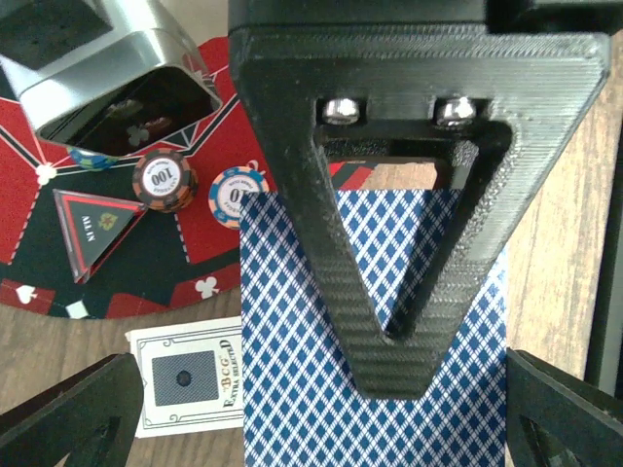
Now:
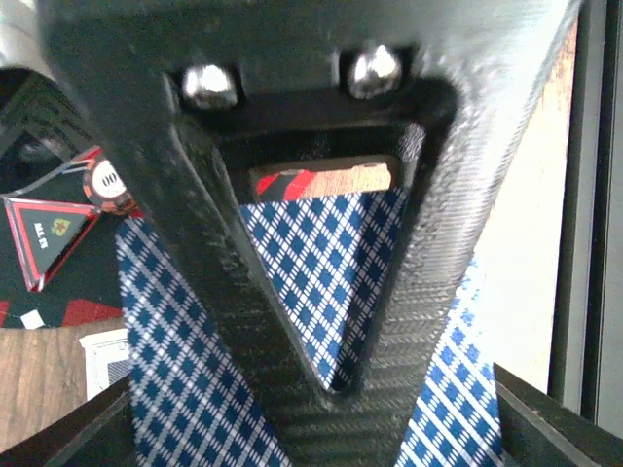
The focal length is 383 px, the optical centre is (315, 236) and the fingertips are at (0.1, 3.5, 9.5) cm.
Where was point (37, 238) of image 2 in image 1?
[84, 231]
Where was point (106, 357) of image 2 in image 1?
[150, 352]
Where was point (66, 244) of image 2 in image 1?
[113, 239]
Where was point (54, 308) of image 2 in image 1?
[98, 300]
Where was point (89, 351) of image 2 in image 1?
[134, 345]
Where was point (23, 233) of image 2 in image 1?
[71, 225]
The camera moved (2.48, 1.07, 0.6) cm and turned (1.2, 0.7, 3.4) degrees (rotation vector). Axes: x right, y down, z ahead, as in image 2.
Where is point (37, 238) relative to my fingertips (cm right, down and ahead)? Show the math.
Same point in image 1: (84, 231)
Lens distortion: small
Corrected for the turn = (84, 231) rotated by (-1.2, -0.7, -3.4) degrees = (78, 253)
Disparity in x = 78 - 37 = 41 px
Pixels from centre = 78 - 315 = -237 px
Depth = (focal length * move right - pixels from centre * move ahead) / disparity = (383 * 2.48 - (-237) * 0.6) / 41 = (949.84 - (-142.2)) / 41 = 1092.04 / 41 = 26.6 cm
Right of the camera ≈ -19.6 cm
Down from the camera ≈ 0.1 cm
Offset = (right, down, depth) - fingertips = (-19.6, 0.1, 26.6) - (0.1, 3.5, 9.5) = (-19.7, -3.4, 17.1) cm
Would closing now pinch that exact spot? no
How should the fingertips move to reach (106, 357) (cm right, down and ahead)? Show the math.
Same point in image 1: (150, 352)
Lens distortion: small
Corrected for the turn = (150, 352) rotated by (-1.2, -0.7, -3.4) degrees = (151, 371)
Disparity in x = 151 - 106 = 45 px
Pixels from centre = 151 - 315 = -164 px
Depth = (focal length * move right - pixels from centre * move ahead) / disparity = (383 * 2.48 - (-164) * 0.6) / 45 = (949.84 - (-98.4)) / 45 = 1048.24 / 45 = 23.3 cm
Right of the camera ≈ -12.9 cm
Down from the camera ≈ 7.4 cm
Offset = (right, down, depth) - fingertips = (-12.9, 7.4, 23.3) - (0.1, 3.5, 9.5) = (-13.0, 3.9, 13.8) cm
Would closing now pinch that exact spot? no
